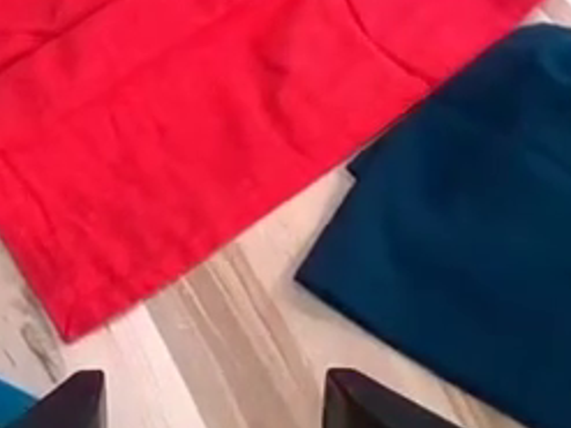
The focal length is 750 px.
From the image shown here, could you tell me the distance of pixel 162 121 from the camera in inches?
14.71

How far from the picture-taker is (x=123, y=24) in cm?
38.2

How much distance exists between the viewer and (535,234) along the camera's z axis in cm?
37.3

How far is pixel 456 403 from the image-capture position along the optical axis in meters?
0.336

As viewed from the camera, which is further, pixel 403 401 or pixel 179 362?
pixel 179 362

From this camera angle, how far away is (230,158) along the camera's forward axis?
37.4cm

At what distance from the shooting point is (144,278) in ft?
1.116

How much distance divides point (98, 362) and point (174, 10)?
18.6 cm

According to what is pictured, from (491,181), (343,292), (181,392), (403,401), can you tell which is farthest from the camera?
(491,181)

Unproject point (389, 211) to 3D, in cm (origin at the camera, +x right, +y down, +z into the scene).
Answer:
(4.7, 0.0, 37.1)

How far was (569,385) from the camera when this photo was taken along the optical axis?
1.134ft

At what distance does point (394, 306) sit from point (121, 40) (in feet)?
0.615

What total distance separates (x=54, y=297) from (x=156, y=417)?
7.2 centimetres

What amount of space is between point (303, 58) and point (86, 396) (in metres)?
0.334

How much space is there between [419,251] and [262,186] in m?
0.079

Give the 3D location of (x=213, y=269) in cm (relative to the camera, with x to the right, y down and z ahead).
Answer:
(-3.4, 2.6, 34.8)

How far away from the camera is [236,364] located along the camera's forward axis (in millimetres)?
329

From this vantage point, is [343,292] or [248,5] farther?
[248,5]

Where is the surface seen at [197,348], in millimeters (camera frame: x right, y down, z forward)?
(-40, 60, 330)

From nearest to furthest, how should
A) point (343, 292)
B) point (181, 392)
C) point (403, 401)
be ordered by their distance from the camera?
1. point (403, 401)
2. point (181, 392)
3. point (343, 292)

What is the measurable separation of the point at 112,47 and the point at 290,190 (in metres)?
0.116

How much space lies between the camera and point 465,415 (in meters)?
0.335
